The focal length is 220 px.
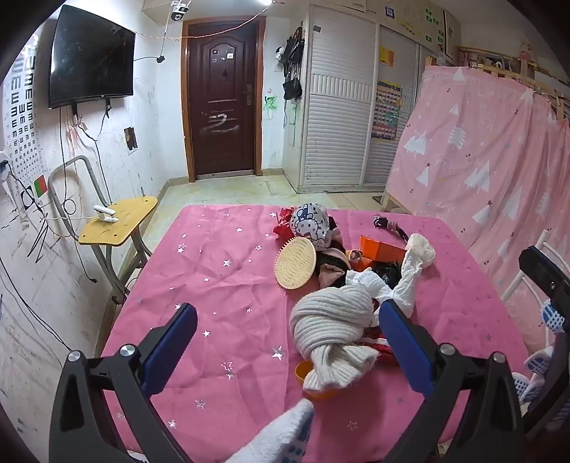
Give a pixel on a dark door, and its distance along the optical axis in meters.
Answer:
(223, 96), 1.980 meters

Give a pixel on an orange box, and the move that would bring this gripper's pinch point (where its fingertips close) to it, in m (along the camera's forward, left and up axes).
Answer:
[381,251], offset (0.117, -0.116, 0.024)

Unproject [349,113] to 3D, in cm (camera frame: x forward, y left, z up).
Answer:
(179.0, -61.3, 126.0)

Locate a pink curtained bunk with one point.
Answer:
[481,150]

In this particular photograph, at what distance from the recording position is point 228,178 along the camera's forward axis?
8.208ft

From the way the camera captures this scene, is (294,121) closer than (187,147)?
Yes

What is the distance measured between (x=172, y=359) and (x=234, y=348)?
0.414 feet

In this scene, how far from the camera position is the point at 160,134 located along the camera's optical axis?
6.437 feet

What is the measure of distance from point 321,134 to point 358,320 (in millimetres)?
2044

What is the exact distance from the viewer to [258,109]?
6.938ft

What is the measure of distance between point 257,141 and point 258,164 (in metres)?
0.289

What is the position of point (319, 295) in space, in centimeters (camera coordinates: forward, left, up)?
(18.2, -2.8, -4.5)

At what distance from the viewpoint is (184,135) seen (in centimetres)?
206.1

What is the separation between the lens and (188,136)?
2086 mm

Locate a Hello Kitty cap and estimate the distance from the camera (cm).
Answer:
(309, 223), 27.4 cm

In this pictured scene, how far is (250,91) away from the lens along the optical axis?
2017 millimetres

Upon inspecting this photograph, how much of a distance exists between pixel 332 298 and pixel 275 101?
2518 mm

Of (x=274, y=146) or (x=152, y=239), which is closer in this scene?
(x=152, y=239)

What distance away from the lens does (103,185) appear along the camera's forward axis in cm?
93.3

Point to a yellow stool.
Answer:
(118,221)

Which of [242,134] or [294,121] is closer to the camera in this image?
[294,121]

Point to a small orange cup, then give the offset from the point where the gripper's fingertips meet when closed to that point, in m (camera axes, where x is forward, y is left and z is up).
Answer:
(301, 372), offset (0.038, -0.014, -0.079)

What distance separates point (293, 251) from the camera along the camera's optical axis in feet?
0.903
